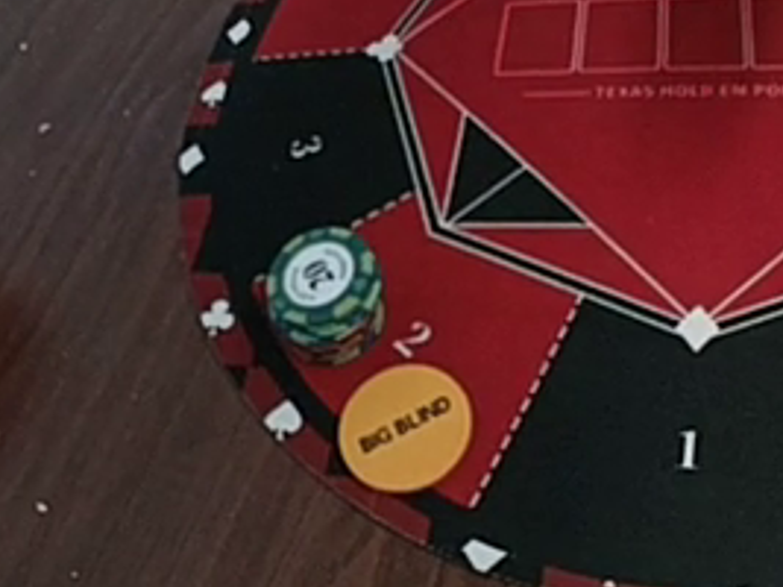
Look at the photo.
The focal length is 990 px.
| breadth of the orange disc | 4.7 centimeters |
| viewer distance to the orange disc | 34.6 centimeters |
